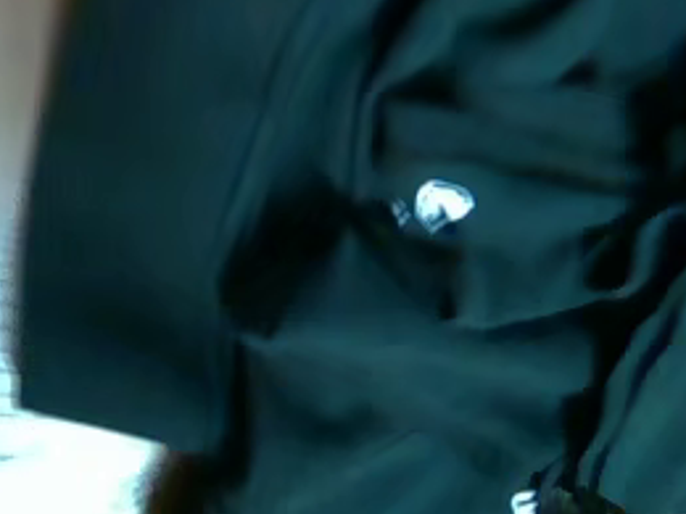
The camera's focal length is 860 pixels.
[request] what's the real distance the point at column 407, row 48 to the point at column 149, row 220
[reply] They're about 3.5 in apart.
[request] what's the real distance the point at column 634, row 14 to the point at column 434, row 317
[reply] Close to 4.5 in.
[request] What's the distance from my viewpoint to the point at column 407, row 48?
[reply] The depth is 9.8 in.
